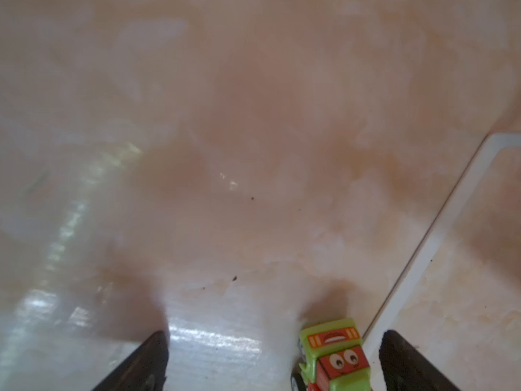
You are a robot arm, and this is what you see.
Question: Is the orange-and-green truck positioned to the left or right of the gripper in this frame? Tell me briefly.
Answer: Right, no doubt.

